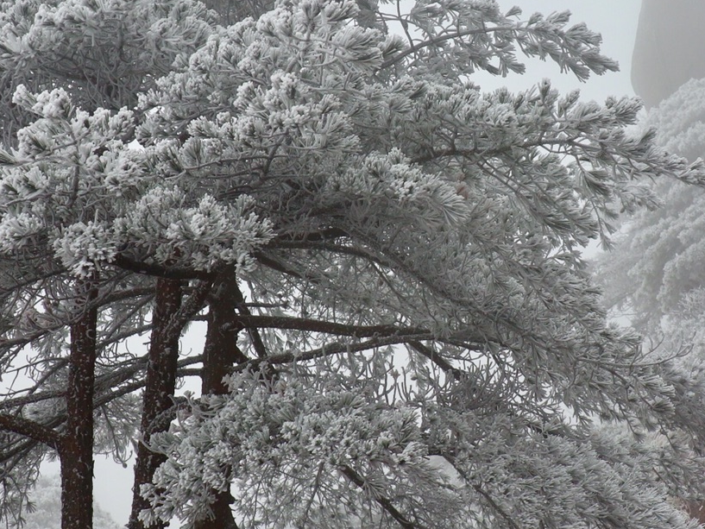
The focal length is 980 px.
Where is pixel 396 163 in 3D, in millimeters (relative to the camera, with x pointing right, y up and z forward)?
(216, 474, 4651)

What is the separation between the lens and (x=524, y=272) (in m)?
5.15

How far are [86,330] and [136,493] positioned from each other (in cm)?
110

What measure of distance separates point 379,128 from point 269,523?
80.2 inches

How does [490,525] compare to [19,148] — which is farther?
[490,525]

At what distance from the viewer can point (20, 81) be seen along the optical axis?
229 inches

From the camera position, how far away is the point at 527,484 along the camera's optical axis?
16.0 feet

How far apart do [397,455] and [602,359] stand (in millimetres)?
1459

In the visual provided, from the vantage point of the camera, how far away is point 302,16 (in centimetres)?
431

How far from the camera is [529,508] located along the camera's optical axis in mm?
4965

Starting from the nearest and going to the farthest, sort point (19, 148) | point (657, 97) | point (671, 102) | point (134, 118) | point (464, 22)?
point (19, 148), point (134, 118), point (464, 22), point (671, 102), point (657, 97)

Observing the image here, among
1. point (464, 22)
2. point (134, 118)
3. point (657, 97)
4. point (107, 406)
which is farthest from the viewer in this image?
point (657, 97)

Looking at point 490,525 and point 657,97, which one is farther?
point 657,97

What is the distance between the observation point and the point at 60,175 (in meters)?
4.30

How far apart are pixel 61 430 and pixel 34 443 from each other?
31 centimetres

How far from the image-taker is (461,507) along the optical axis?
5.90 metres

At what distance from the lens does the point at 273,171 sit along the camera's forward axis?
484cm

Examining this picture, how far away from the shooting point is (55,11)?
495 cm

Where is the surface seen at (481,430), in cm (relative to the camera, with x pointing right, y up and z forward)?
(72, -91, 534)

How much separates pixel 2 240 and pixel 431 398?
2.72 m

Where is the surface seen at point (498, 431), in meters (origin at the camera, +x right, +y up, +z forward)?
(0.79, -0.90, 5.20)

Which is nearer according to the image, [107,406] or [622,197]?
[622,197]

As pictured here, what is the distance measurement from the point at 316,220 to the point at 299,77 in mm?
1130
